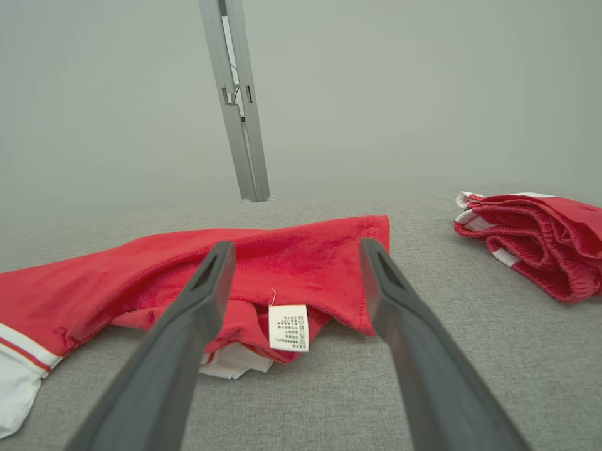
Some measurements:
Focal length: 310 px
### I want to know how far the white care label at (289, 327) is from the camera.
0.200 meters.

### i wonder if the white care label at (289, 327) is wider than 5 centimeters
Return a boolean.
False

